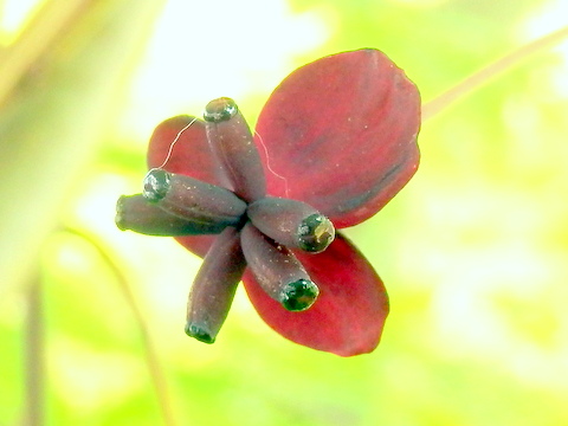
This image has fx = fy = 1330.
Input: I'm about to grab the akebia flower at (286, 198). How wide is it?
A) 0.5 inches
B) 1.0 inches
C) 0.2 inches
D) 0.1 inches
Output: B
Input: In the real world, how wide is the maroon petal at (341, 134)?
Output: 0.5 inches
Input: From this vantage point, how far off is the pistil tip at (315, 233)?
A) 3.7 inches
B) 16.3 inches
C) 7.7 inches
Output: A
